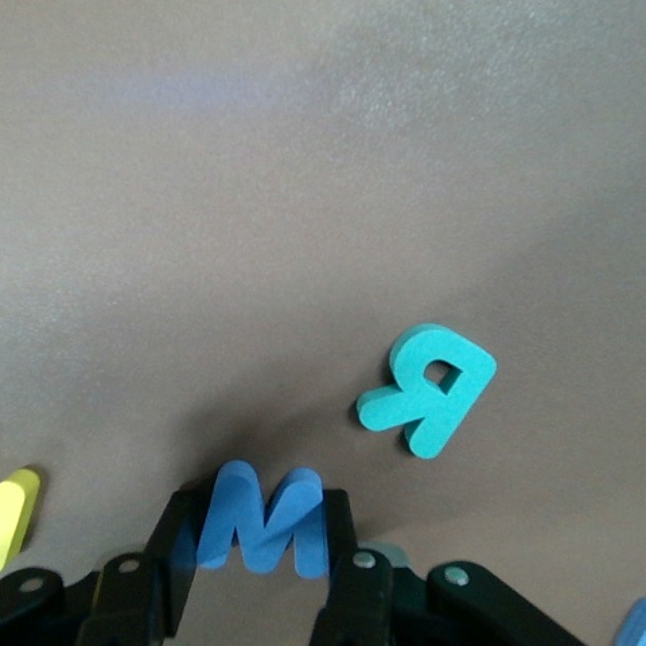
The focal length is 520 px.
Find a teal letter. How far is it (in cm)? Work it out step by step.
Position in the image: (429, 392)
Endpoints: (401, 425), (460, 335)
Size in pixels = sqrt((460 - 401)**2 + (425 - 335)**2) = 108 px
Actual size ~ 2.9 cm
Distance = focal length * actual size / size in pixels = 520 * 2.9 / 108 = 14.0 cm
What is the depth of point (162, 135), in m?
0.135
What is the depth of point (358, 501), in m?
0.155
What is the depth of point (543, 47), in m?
0.129
